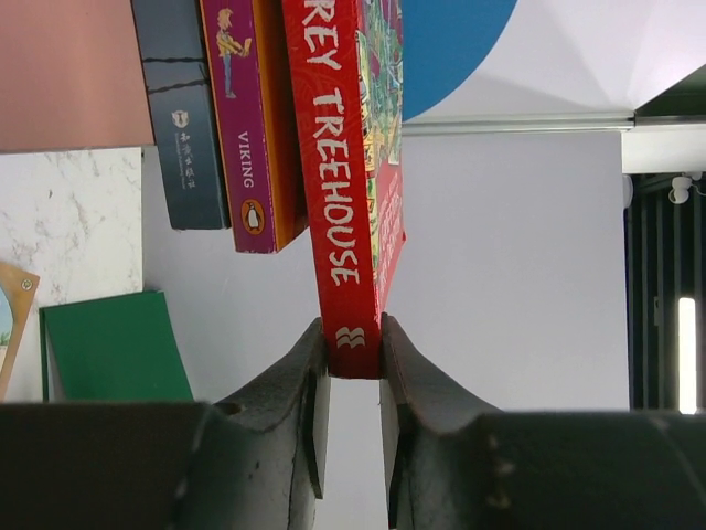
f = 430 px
1. Is the orange-edged book at (244, 30) right of the gripper or left of it?
Left
2. would 10 mm of forward travel leave the gripper short of the orange-edged book at (244, 30)
Yes
3. What is the separation between the fingertips and the red book at (344, 43)? Give it in mm. No need to be exact.
About 87 mm
